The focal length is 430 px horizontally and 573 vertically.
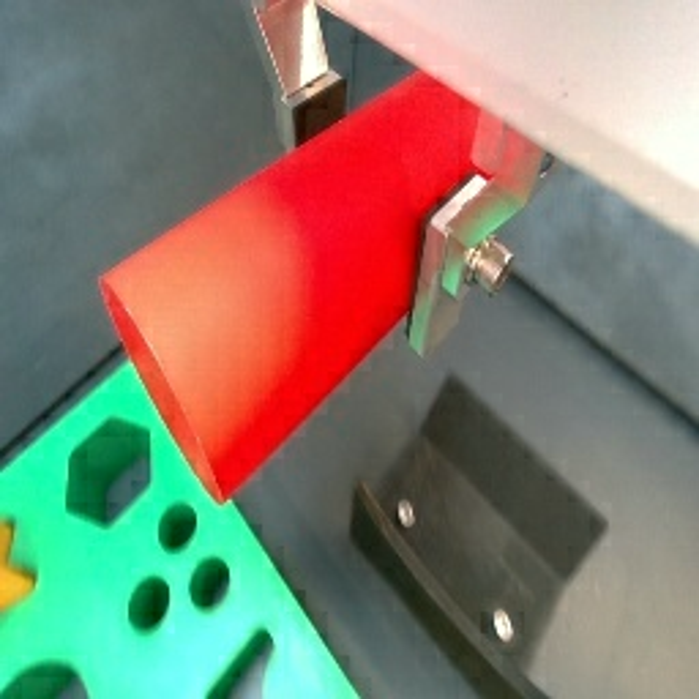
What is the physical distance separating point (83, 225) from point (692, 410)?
0.472 meters

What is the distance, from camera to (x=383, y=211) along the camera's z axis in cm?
12.3

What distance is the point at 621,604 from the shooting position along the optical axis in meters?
0.274

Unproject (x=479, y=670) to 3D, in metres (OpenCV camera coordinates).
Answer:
(0.074, 0.127, 0.226)

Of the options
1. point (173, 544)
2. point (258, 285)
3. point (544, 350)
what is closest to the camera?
point (258, 285)

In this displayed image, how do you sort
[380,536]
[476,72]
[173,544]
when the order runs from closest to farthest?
[476,72] < [380,536] < [173,544]

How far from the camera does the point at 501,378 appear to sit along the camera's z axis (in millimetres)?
342

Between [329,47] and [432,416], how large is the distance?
0.294m

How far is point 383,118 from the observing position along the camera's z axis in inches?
5.40

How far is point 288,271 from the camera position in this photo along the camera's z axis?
0.107 metres

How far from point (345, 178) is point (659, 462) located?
320mm

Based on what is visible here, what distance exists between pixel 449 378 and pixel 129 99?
0.949 feet

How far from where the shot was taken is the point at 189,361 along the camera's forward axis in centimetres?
9.4

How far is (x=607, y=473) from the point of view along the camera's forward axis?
1.019 ft

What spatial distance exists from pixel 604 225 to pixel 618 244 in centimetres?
1.5

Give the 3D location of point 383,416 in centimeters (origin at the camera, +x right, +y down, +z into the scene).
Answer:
(3.2, 3.6, 32.6)

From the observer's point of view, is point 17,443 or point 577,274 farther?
point 577,274

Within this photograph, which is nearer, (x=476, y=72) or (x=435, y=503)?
(x=476, y=72)

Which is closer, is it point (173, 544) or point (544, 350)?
point (173, 544)

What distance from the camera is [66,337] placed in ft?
1.045

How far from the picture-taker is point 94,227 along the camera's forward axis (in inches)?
12.69

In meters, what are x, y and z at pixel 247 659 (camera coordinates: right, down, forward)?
(-0.053, 0.129, 0.238)

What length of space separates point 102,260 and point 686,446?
0.458m
